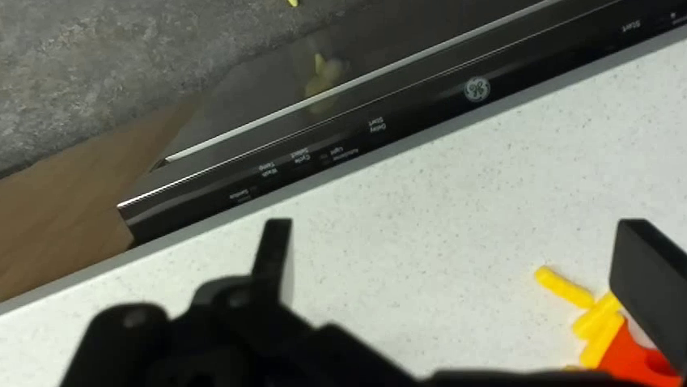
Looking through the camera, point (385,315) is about 50.6 cm away.
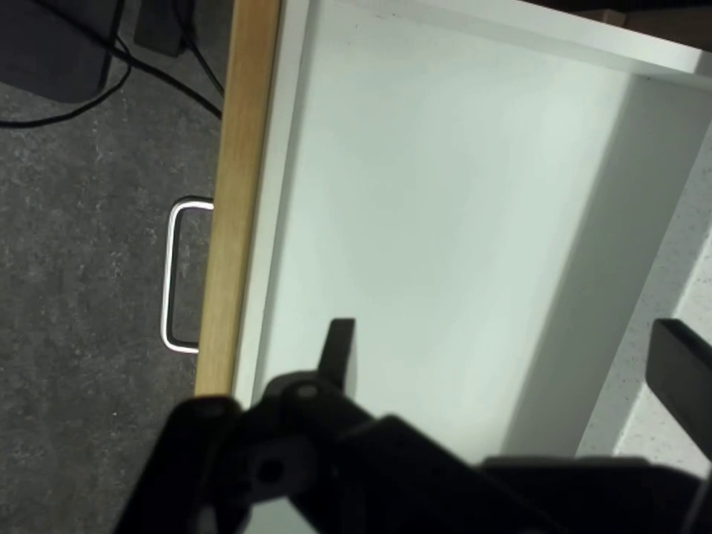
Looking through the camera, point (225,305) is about 28.8 cm away.
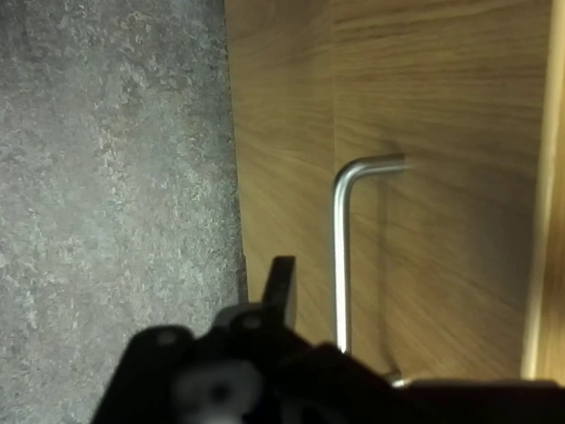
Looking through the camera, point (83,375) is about 90.6 cm away.
